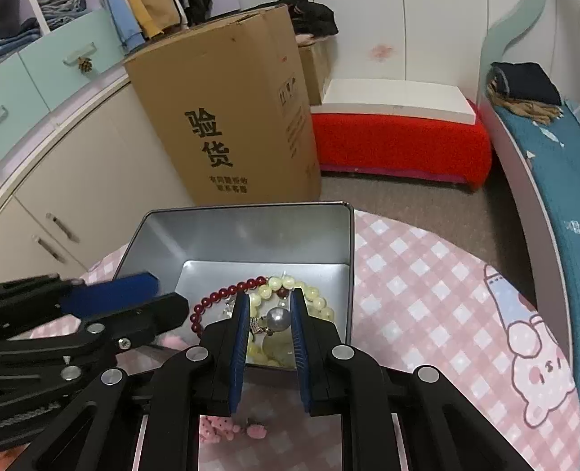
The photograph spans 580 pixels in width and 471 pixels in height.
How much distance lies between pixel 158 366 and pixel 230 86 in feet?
2.18

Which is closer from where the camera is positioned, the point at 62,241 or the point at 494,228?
the point at 62,241

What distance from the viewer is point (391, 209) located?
3.773ft

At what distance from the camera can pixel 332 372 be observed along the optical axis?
0.07 m

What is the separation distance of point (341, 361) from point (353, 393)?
0.043 ft

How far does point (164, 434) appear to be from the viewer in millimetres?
46

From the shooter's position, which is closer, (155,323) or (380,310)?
(155,323)

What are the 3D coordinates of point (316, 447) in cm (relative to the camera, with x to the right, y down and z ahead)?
(1.9, 12.6, 13.0)

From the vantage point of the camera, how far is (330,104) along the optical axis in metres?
1.03

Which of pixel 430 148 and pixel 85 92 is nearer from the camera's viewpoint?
pixel 85 92

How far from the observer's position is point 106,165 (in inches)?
26.83

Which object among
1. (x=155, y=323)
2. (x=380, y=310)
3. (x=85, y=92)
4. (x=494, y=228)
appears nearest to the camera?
(x=155, y=323)

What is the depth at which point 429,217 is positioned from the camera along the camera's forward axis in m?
1.09

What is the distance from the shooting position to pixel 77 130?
1.834 feet

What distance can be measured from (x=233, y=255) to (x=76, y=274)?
27.55 inches

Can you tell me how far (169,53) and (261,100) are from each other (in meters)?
0.29

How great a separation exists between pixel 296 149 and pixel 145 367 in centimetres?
80.0

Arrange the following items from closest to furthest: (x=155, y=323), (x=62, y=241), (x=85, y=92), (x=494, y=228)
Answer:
(x=155, y=323) → (x=62, y=241) → (x=85, y=92) → (x=494, y=228)

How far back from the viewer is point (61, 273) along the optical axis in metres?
0.57

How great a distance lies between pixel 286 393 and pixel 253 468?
56 mm

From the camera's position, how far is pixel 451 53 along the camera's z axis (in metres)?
0.91

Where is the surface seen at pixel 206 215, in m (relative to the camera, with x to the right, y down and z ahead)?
(-0.055, -0.014, 0.178)

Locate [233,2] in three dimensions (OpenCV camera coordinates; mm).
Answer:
(-233, -1082, 932)
